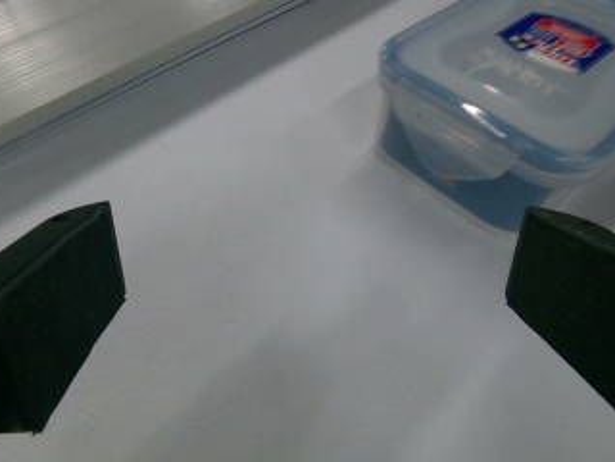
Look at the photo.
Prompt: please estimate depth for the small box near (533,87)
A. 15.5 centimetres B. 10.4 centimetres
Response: A

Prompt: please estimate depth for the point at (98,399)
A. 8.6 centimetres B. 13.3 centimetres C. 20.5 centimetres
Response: B

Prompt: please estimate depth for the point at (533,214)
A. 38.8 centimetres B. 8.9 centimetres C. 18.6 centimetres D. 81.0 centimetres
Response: B

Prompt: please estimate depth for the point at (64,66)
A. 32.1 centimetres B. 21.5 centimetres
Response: B

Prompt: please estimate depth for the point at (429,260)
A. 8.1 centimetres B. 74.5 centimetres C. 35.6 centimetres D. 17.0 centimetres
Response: D

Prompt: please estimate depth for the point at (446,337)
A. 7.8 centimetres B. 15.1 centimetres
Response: B

